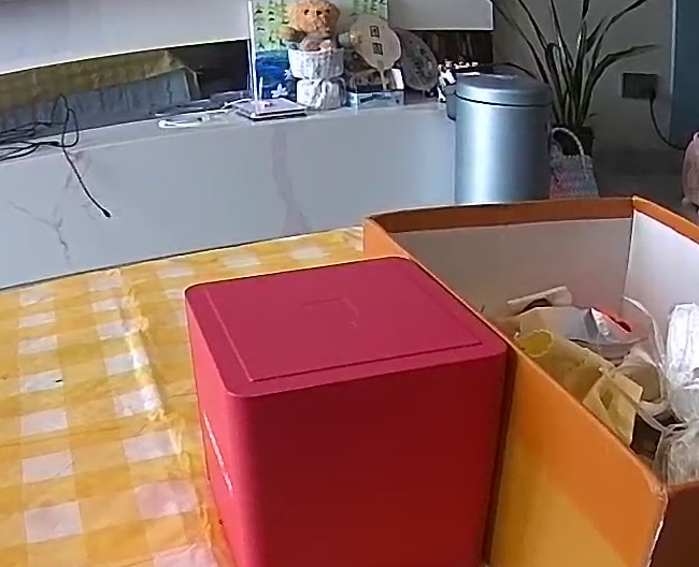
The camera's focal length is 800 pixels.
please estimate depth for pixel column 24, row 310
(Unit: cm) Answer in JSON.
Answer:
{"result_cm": 63.0}
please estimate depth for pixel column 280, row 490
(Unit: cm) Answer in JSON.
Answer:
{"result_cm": 30.3}
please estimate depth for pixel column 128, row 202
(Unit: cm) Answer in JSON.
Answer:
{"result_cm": 181.3}
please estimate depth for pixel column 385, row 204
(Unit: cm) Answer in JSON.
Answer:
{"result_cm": 207.5}
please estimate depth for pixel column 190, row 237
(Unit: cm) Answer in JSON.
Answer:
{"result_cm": 190.3}
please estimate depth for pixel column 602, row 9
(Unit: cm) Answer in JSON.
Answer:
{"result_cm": 240.7}
